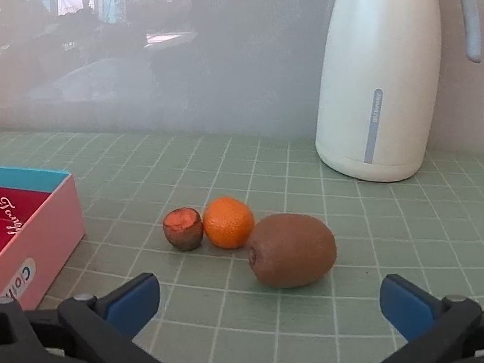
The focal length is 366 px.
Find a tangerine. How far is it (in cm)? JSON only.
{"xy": [228, 220], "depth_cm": 26.5}
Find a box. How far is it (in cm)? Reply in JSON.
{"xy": [35, 235], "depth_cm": 20.6}
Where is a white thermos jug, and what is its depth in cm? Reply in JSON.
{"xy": [378, 74], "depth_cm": 33.0}
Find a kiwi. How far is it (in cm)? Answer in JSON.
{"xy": [293, 250], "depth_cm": 22.7}
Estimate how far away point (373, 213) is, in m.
0.331
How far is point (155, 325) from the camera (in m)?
0.212
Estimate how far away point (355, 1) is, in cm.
31.9
